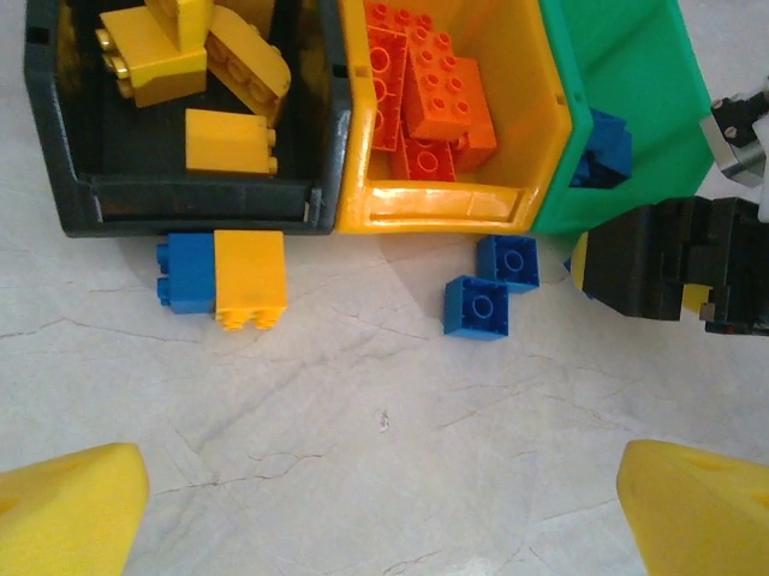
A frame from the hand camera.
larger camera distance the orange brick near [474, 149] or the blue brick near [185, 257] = orange brick
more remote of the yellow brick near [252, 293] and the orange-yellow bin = orange-yellow bin
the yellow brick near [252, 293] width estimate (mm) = 31
